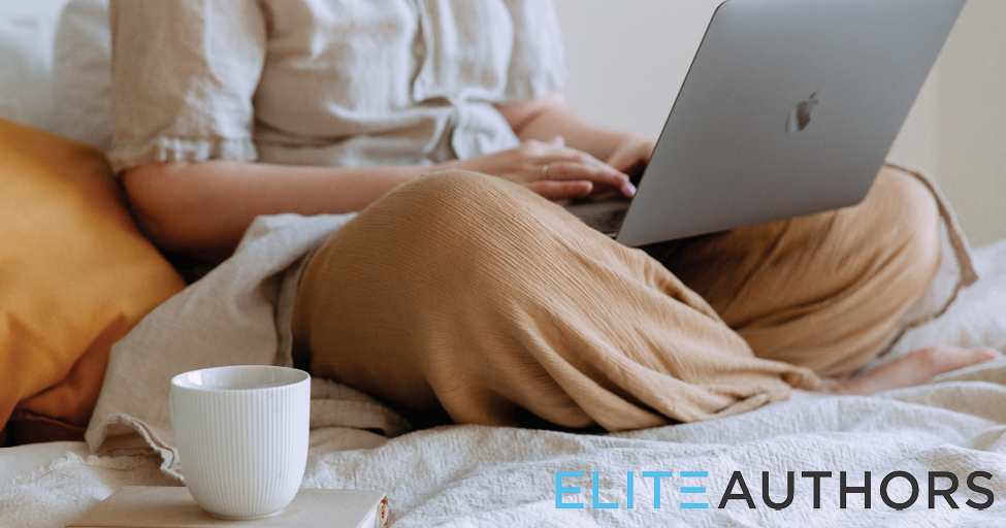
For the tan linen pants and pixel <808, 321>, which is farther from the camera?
Pixel <808, 321>.
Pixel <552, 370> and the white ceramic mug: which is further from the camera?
Pixel <552, 370>.
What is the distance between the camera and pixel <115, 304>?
Around 97.5 cm.
